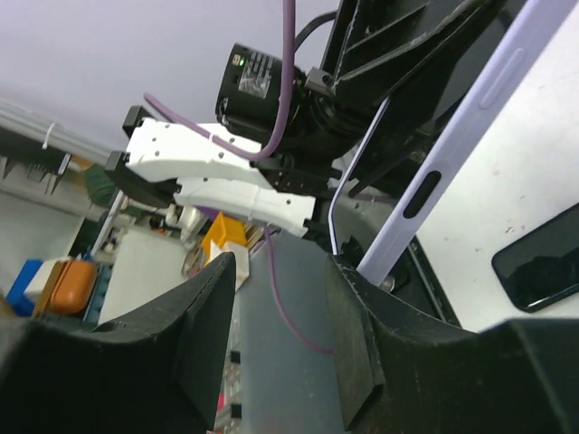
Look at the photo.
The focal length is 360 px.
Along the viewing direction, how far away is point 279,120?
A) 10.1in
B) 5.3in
A
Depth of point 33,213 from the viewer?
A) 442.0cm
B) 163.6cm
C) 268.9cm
C
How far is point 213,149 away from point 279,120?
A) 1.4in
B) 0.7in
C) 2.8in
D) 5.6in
D
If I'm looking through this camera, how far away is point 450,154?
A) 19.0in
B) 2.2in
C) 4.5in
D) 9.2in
C
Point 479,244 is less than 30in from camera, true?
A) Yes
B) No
A
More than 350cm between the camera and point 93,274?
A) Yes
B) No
B
